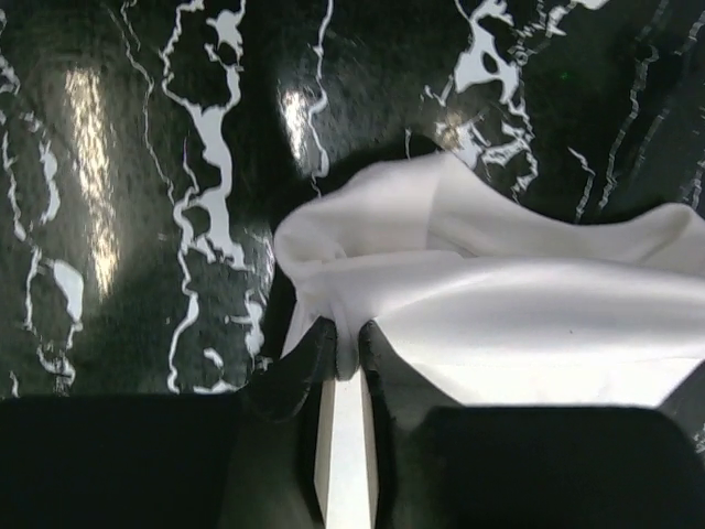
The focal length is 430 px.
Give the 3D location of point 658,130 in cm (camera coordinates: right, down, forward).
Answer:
(14.0, -6.3, 19.5)

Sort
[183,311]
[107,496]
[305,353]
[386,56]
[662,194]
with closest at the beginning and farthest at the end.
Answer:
[107,496]
[305,353]
[386,56]
[183,311]
[662,194]

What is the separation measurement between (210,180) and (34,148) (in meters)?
0.053

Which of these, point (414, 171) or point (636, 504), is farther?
point (414, 171)

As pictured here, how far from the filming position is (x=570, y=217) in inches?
8.19

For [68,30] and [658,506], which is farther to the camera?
[68,30]

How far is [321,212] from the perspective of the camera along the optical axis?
166 millimetres

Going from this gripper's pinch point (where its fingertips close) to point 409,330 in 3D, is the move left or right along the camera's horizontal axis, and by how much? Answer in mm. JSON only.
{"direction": "right", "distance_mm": 21}

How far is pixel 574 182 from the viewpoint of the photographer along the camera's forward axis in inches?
7.78

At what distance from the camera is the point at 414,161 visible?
16.9 centimetres

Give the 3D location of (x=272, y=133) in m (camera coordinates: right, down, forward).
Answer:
(-0.029, -0.047, 0.150)

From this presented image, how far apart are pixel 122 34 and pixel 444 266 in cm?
12.3

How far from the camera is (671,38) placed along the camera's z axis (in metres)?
0.172

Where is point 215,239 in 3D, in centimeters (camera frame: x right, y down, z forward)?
(-5.3, -1.1, 16.4)

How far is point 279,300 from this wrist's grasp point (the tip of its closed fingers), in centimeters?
4.9

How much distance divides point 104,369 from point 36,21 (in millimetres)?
129

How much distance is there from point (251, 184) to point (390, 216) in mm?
54

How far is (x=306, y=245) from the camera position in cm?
16.7

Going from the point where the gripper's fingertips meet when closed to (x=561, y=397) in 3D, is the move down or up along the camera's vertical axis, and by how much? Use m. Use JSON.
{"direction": "down", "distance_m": 0.047}

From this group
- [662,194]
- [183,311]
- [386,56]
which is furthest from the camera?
[662,194]

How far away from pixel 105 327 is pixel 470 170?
16.2 centimetres

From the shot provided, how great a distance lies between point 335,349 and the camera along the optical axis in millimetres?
133

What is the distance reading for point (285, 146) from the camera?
153mm

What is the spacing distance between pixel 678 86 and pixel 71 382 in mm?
291

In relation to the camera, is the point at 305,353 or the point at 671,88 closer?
the point at 305,353

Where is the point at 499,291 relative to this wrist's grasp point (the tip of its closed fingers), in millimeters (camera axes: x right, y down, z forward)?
(55, -11, 7)

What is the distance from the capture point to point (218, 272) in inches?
6.78
